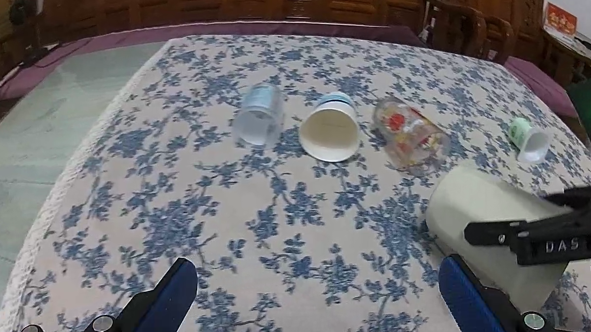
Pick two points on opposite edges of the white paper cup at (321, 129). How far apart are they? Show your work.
Physical span: about 6.9 cm
Opposite edges: (298, 134), (357, 123)
Apparent span = sqrt((357 - 298)^2 + (134 - 123)^2) = 60 px
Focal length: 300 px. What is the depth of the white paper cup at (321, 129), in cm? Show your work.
Depth = focal length * physical span / apparent span = 300 * 6.9 / 60 = 34.5 cm
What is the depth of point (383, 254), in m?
0.28
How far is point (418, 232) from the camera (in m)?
0.30
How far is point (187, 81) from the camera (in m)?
0.50
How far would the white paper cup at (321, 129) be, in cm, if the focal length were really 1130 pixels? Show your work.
Depth = focal length * physical span / apparent span = 1130 * 6.9 / 60 = 129.9 cm
